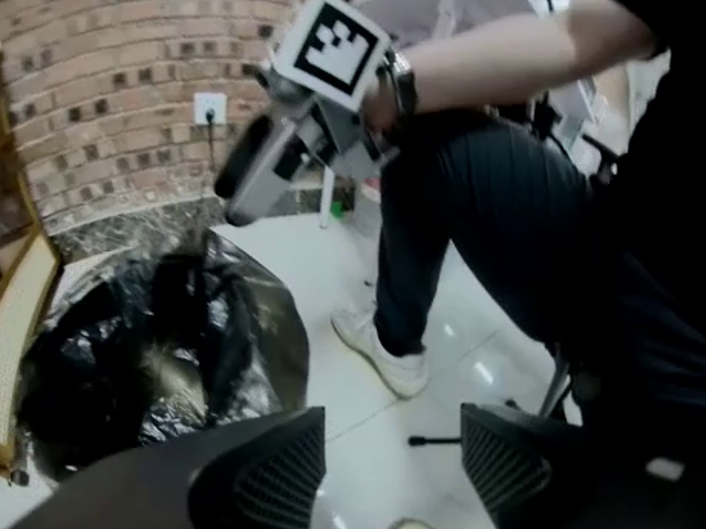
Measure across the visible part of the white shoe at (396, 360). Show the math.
Actual span ≈ 24.1 cm
Endpoints: (346, 310), (424, 388)
Span in pixels = sqrt((424 - 346)^2 + (388 - 310)^2) = 110 px
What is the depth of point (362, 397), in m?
0.445
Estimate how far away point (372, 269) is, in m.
0.757
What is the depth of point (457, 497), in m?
0.334
